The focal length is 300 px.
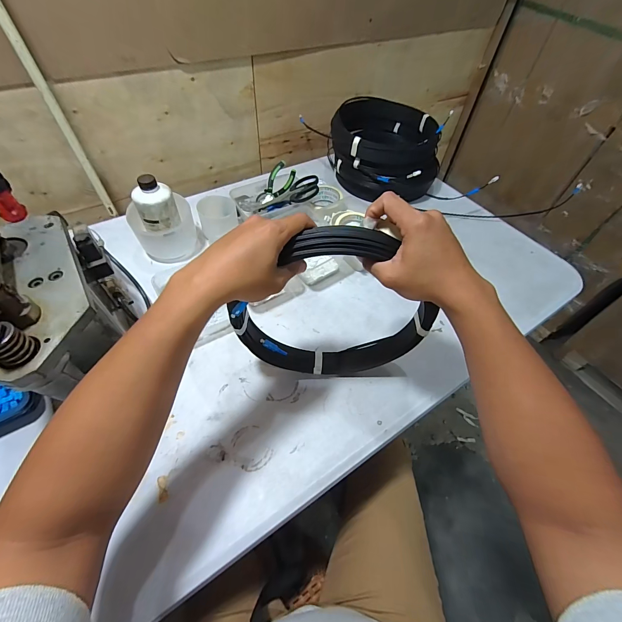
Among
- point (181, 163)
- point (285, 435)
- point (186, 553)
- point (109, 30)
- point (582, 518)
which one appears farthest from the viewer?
point (181, 163)

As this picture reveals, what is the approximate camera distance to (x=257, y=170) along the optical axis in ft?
3.27

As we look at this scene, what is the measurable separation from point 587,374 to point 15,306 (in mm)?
1769

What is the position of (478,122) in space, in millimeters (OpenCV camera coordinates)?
(710, -799, 1285)

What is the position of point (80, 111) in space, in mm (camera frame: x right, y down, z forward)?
(-496, -428, 653)

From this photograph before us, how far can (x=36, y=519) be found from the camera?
0.708 feet

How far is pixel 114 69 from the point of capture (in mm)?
637

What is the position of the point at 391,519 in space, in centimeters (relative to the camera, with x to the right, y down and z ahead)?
(13.5, 34.9, 50.9)

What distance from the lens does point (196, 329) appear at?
0.28 metres

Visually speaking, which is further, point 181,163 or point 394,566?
point 181,163

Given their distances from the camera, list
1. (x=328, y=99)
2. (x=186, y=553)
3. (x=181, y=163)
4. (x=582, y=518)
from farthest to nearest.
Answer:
(x=328, y=99) > (x=181, y=163) > (x=186, y=553) > (x=582, y=518)

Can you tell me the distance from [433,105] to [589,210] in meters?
0.69

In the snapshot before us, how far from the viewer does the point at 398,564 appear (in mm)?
472

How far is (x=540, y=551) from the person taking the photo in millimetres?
264

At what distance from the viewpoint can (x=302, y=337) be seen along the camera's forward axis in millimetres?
568

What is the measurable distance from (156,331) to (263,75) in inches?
33.36

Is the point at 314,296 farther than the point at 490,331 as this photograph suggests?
Yes

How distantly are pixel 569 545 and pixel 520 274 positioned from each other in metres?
0.57

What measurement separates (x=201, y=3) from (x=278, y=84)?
262 mm

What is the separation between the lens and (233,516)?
396 millimetres

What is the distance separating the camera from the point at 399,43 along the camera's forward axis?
95.3 centimetres

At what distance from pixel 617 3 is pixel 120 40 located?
4.264ft

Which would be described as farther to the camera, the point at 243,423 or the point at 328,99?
the point at 328,99
